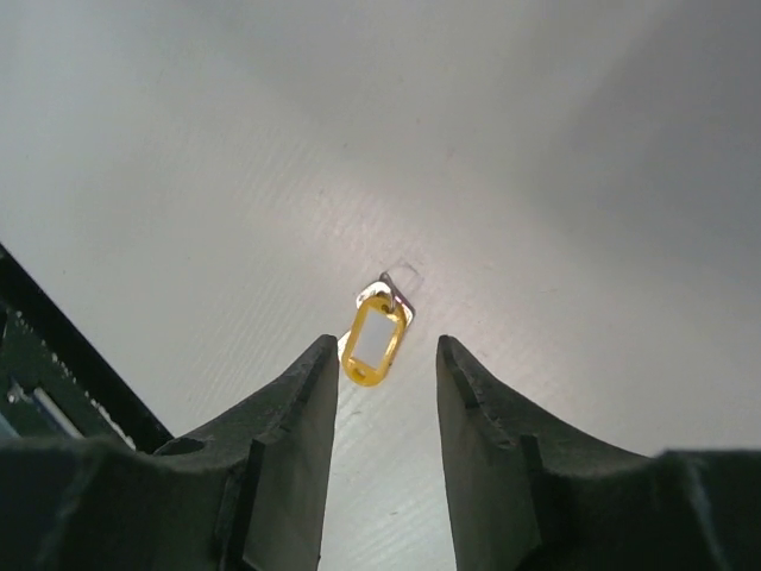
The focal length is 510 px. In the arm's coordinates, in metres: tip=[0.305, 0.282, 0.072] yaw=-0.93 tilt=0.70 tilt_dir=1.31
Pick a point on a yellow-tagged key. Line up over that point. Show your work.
Yellow-tagged key: at (378, 326)
Where the gripper would land: (461, 279)
Gap right in the image: about -0.037 m
Gap up in the image: about -0.028 m
Image right, in the arm's axes = (cos(yaw), sin(yaw)) = (cos(-0.93), sin(-0.93)) = (0.598, -0.802)
Image up, in the arm's axes = (-sin(yaw), cos(yaw)) = (0.802, 0.598)
Move = gap right * image right + gap up * image up = -0.037 * (0.598, -0.802) + (-0.028) * (0.802, 0.598) = (-0.045, 0.013) m
Goal = tip + move = (0.305, 0.282) + (-0.045, 0.013) = (0.260, 0.295) m
Distance to move = sqrt((-0.045)^2 + 0.013^2) = 0.047 m
Lined up already (within 0.02 m)? 0.047 >= 0.02, so no
